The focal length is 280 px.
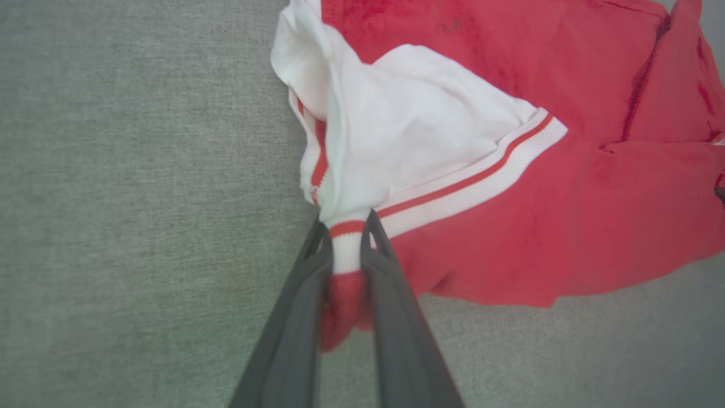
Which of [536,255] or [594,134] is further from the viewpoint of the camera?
[594,134]

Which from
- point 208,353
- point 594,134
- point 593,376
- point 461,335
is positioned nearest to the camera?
point 208,353

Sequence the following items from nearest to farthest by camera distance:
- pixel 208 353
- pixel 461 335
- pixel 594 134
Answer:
pixel 208 353, pixel 461 335, pixel 594 134

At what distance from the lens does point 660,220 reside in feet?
0.597

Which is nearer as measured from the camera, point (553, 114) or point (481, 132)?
point (481, 132)

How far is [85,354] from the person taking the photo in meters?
0.097

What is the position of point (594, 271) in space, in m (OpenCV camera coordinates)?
(0.137, 0.046, 0.160)

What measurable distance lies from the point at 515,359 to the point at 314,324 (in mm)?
137

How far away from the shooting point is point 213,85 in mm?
128

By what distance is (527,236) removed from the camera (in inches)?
5.85

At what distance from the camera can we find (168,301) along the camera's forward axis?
0.107 meters

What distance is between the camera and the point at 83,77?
115 mm

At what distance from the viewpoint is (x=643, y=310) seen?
0.176m

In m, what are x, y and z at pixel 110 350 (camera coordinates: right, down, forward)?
(-0.094, 0.059, 0.100)

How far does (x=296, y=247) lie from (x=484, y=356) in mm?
111

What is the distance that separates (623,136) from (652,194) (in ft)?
0.146

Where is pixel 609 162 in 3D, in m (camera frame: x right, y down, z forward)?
(0.165, -0.021, 0.180)

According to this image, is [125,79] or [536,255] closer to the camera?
[125,79]

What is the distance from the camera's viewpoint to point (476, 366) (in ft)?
0.454

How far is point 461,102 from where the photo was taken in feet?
0.476

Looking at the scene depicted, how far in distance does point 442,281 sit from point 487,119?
8.9 cm

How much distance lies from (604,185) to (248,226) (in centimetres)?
21.4

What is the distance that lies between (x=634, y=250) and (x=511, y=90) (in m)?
0.130
